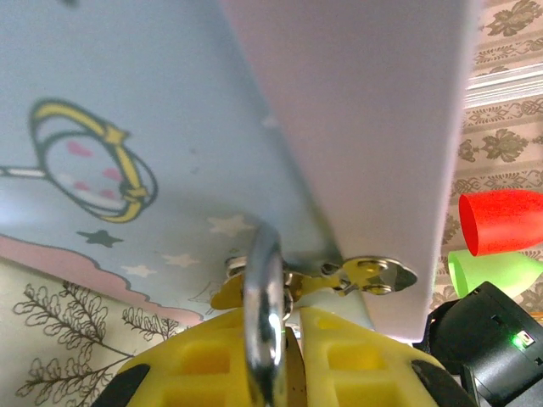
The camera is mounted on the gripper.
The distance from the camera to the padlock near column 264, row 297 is 0.052 m.
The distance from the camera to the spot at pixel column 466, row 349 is 0.201 m.
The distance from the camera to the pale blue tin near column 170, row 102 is 0.037 m.
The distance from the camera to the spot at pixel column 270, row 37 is 0.031 m.
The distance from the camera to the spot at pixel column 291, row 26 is 0.030 m.
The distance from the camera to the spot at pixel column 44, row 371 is 0.072 m.
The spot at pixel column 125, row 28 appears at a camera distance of 0.031 m.
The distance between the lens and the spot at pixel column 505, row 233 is 0.386 m.
